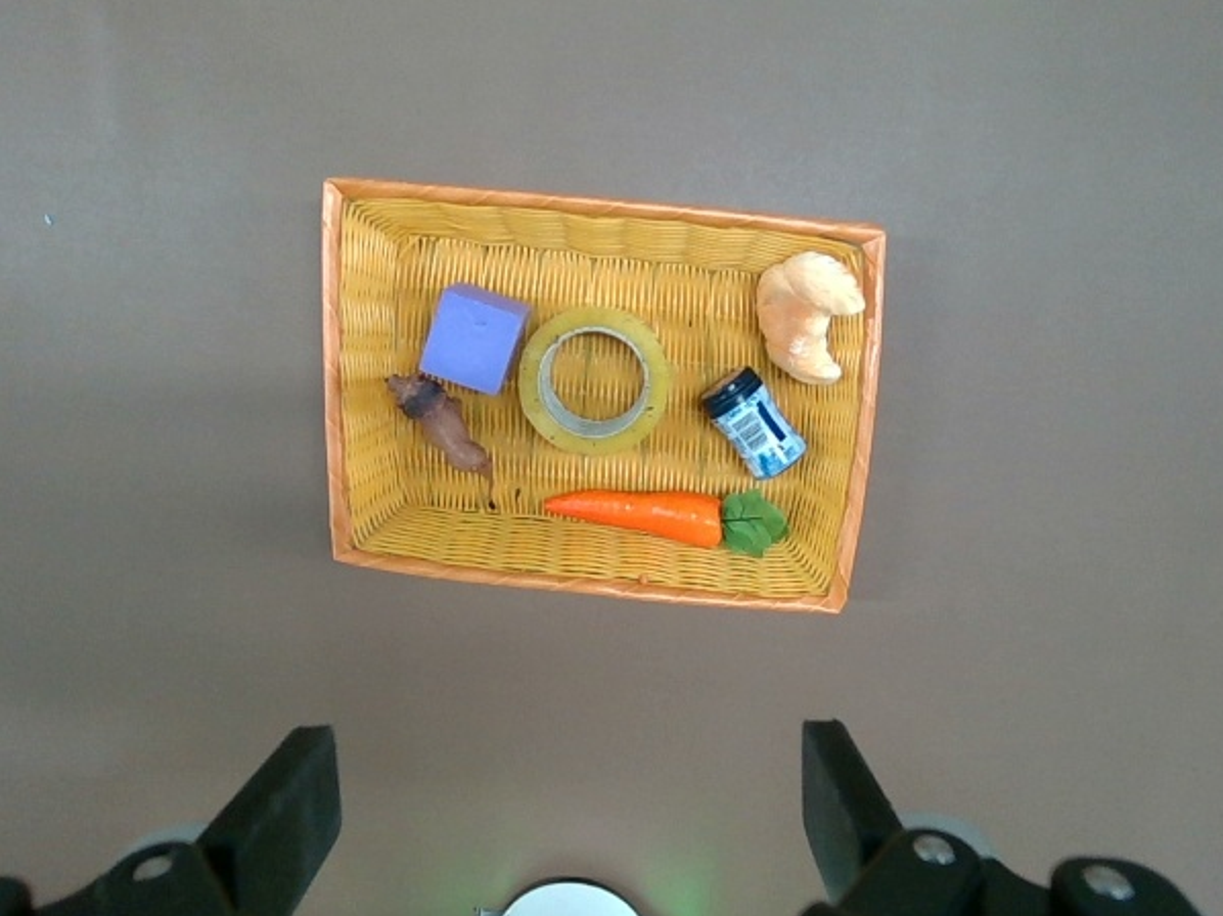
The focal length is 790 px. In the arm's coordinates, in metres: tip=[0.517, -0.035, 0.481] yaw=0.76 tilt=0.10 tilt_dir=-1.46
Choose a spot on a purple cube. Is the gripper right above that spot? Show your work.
Purple cube: pixel (477, 330)
Spot straight below the gripper: (640, 414)
Gap right in the image ≈ -0.114 m
Gap up in the image ≈ 0.063 m
Image right, in the arm's axes = (cos(yaw), sin(yaw)) = (cos(0.76), sin(0.76)) = (0.725, 0.689)
Image up, in the arm's axes = (-sin(yaw), cos(yaw)) = (-0.689, 0.725)
Move = gap right × image right + gap up × image up = -0.114 × (0.725, 0.689) + 0.063 × (-0.689, 0.725) = (-0.126, -0.033) m
Target = tip + move = (0.517, -0.035) + (-0.126, -0.033) = (0.391, -0.068) m
Length of the move = √((-0.126)² + (-0.033)²) = 0.130 m
Lined up (within 0.02 m)? 0.130 ≥ 0.02, so no
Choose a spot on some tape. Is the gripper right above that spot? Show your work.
Tape: pixel (581, 434)
Spot straight below the gripper: (640, 414)
Gap right in the image ≈ -0.044 m
Gap up in the image ≈ -0.017 m
Image right, in the arm's axes = (cos(yaw), sin(yaw)) = (cos(0.76), sin(0.76)) = (0.725, 0.689)
Image up, in the arm's axes = (-sin(yaw), cos(yaw)) = (-0.689, 0.725)
Move = gap right × image right + gap up × image up = -0.044 × (0.725, 0.689) + (-0.017) × (-0.689, 0.725) = (-0.020, -0.043) m
Target = tip + move = (0.517, -0.035) + (-0.020, -0.043) = (0.497, -0.078) m
Length of the move = √((-0.020)² + (-0.043)²) = 0.047 m
Lined up (within 0.02 m)? 0.047 ≥ 0.02, so no
